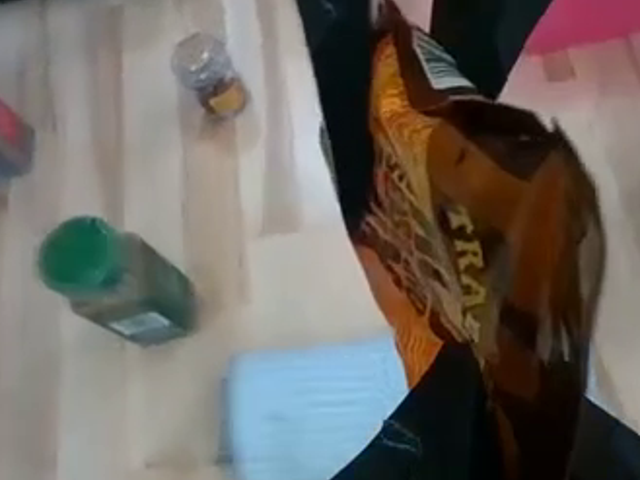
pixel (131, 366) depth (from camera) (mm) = 445
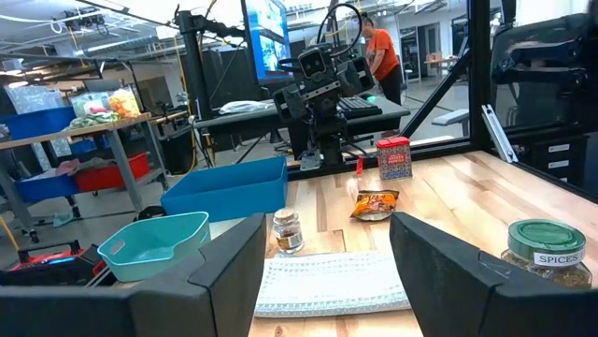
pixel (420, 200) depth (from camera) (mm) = 540
